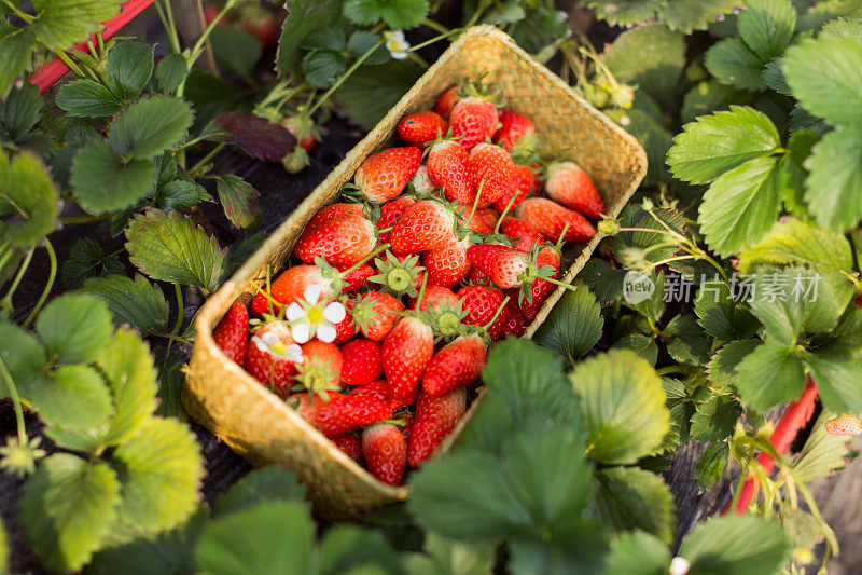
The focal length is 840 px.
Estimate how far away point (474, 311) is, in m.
0.451
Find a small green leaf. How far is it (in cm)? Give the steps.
Position in the image: (258, 541)
Edges: (195, 552), (314, 530)
Size in the image = sqrt((314 - 195)**2 + (552 - 530)**2) = 121 px
Actual size ~ 4.8 cm
Distance = focal length * actual size / size in the image = 840 * 4.8 / 121 = 33.3 cm
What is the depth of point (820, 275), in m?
0.429
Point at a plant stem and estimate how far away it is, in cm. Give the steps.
Position in the image: (47, 285)
Edges: (25, 327), (50, 240)
Size in the image = sqrt((50 - 25)**2 + (327 - 240)**2) = 91 px
Actual size ~ 4.6 cm
Distance = focal length * actual size / size in the image = 840 * 4.6 / 91 = 42.5 cm
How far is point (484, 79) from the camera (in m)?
0.530
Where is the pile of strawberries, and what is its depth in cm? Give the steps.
Position in the image: (415, 279)
Edges: (305, 419), (534, 127)
Size in the image = sqrt((534 - 305)**2 + (419 - 127)**2) = 371 px
Actual size ~ 19.6 cm
Distance = focal length * actual size / size in the image = 840 * 19.6 / 371 = 44.4 cm
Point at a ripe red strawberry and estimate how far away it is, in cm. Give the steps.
Position in the image: (339, 411)
Edges: (288, 400), (391, 414)
Size in the image = sqrt((391 - 288)**2 + (414 - 400)**2) = 104 px
Actual size ~ 5.2 cm
Distance = focal length * actual size / size in the image = 840 * 5.2 / 104 = 42.0 cm
